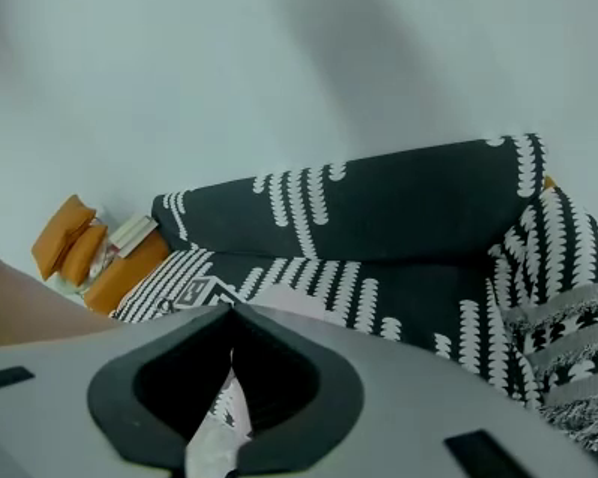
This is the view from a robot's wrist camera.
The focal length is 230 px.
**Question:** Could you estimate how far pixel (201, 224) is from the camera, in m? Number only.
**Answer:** 0.959

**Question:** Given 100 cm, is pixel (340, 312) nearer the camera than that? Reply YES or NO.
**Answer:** YES

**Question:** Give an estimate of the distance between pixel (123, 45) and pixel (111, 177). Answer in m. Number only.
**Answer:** 0.869

